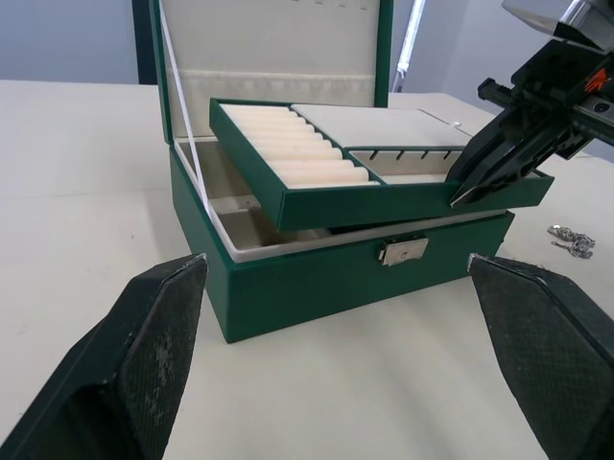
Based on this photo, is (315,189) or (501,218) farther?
(501,218)

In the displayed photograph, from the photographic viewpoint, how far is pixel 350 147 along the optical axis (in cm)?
26.0

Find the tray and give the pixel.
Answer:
(374,167)

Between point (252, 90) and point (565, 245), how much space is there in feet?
1.10

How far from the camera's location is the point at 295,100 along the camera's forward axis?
14.16 inches

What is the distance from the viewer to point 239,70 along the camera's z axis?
32.9 cm

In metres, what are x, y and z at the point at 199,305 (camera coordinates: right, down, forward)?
(-0.026, 0.019, 0.094)

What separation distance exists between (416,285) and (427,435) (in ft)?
0.36

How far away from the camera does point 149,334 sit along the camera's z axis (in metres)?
0.06

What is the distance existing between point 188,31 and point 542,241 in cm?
38.3

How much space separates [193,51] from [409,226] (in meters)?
0.22

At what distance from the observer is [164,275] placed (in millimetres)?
77

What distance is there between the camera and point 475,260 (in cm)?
9.7

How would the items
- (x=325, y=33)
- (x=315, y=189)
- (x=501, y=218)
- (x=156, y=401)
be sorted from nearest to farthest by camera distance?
(x=156, y=401), (x=315, y=189), (x=501, y=218), (x=325, y=33)

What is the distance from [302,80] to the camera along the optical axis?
35.8cm

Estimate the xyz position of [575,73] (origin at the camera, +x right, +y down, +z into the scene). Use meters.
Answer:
(0.139, -0.081, 0.194)

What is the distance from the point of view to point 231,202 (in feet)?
1.11

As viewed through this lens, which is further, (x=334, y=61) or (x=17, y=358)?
(x=334, y=61)

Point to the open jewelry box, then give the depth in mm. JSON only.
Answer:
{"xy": [317, 268], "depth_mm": 218}
